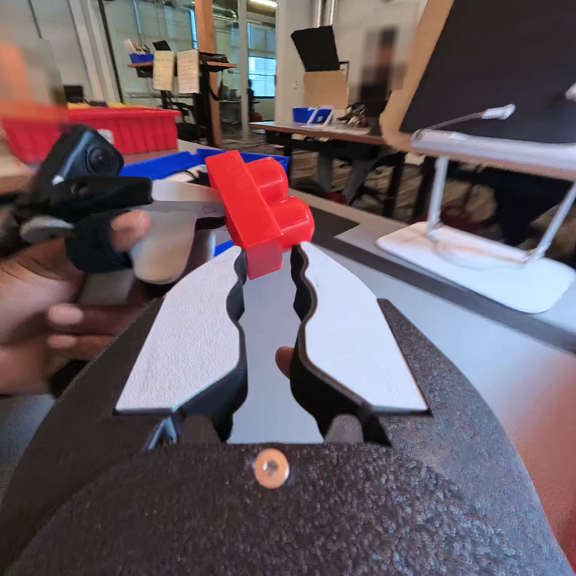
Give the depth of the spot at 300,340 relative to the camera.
3.2 inches
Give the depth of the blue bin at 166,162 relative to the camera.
19.9 inches
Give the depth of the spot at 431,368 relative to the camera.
2.9 inches
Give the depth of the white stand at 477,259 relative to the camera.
16.7 inches
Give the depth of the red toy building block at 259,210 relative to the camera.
5.2 inches
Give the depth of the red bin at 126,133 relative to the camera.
28.1 inches
